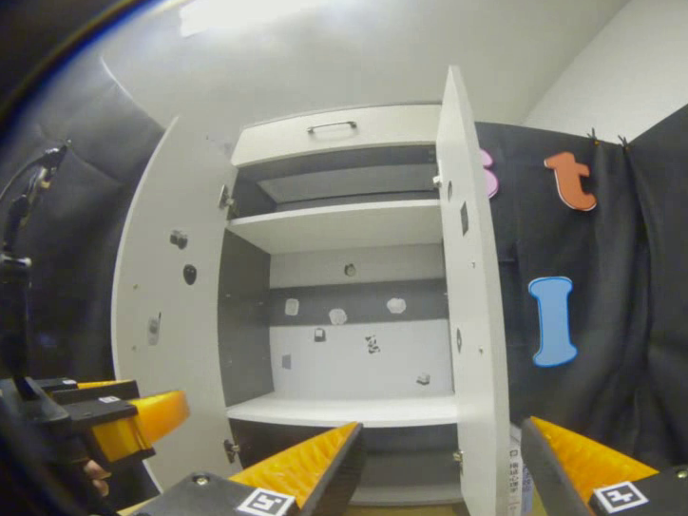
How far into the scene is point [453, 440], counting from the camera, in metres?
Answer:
0.638 m
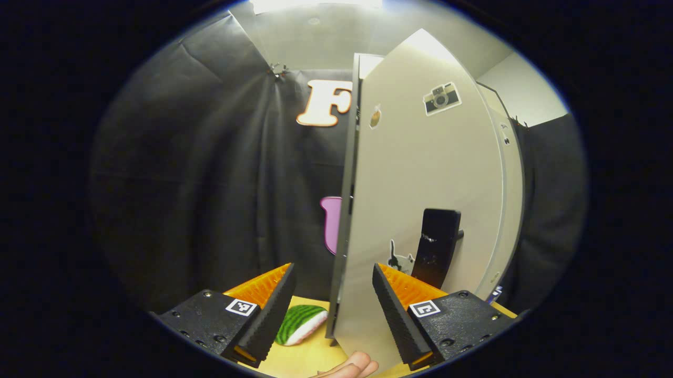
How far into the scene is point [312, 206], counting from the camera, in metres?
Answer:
0.633 m
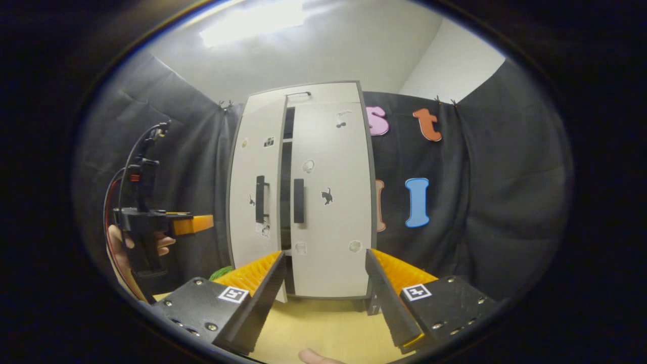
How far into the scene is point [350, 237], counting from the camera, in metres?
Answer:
0.490 m
